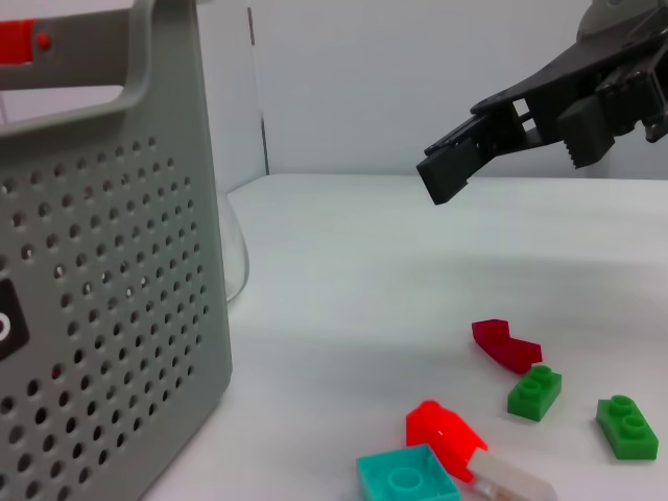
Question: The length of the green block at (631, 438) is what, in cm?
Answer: 2.8 cm

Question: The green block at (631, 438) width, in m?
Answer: 0.017 m

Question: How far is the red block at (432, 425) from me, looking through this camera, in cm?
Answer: 26.9 cm

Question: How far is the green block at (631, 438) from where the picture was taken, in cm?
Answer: 26.6 cm

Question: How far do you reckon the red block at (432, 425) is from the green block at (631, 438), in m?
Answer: 0.082 m

